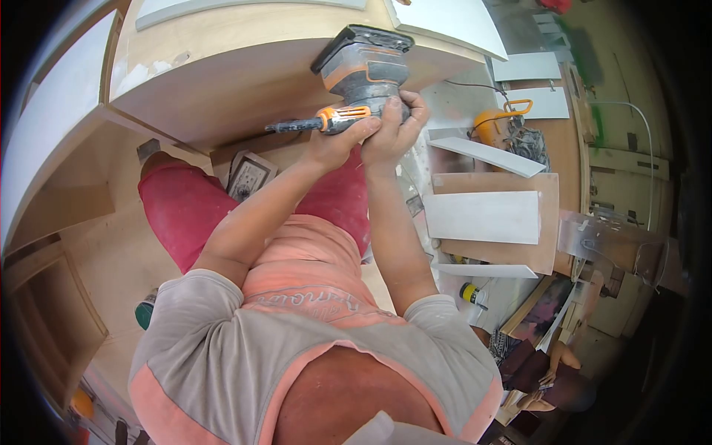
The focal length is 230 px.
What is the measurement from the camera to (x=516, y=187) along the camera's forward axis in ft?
3.273

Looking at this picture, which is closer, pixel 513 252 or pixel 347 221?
pixel 347 221

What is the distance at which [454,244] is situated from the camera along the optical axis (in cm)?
150.7

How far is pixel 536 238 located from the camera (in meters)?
0.935

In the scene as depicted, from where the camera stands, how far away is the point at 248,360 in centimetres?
14.5

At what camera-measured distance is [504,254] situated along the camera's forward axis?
119.1 cm

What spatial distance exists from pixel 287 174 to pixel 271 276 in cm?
14.4

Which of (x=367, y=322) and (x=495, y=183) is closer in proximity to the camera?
(x=367, y=322)

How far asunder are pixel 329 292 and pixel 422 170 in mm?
1298

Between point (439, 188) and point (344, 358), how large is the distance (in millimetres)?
1423

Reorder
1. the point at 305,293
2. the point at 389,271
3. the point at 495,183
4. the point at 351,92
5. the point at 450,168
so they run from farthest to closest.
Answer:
the point at 450,168 > the point at 495,183 > the point at 389,271 > the point at 305,293 > the point at 351,92

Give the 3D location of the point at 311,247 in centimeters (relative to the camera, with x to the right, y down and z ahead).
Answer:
(-6.6, 3.9, 40.6)

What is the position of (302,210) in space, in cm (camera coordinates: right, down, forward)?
(-10.7, -3.6, 52.1)

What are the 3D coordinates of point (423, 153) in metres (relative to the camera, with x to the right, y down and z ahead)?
(0.490, -0.474, 1.389)

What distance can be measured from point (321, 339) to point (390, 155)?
21.7 cm

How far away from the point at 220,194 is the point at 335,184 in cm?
26.8

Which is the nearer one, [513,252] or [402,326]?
[402,326]

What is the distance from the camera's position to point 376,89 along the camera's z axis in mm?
231

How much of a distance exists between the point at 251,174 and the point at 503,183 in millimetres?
1212

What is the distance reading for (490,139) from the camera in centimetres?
134.4

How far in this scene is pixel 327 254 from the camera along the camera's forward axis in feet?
1.351

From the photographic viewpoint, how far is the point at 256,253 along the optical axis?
324 millimetres

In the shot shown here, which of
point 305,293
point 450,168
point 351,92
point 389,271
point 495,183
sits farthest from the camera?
point 450,168
